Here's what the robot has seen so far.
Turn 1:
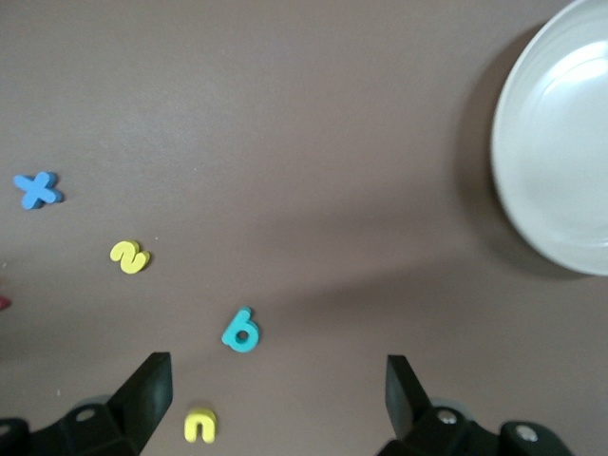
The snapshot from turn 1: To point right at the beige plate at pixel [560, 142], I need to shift 7.9 inches right and 4.4 inches up.
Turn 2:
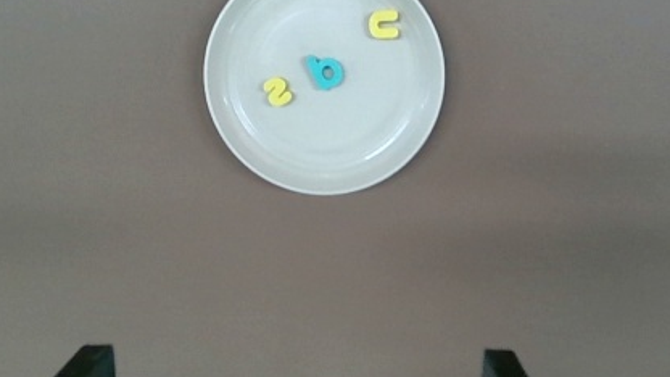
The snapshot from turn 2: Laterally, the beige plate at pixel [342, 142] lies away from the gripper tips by 0.5 inches right.
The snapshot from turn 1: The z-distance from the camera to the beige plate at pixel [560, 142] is 10.6 inches.
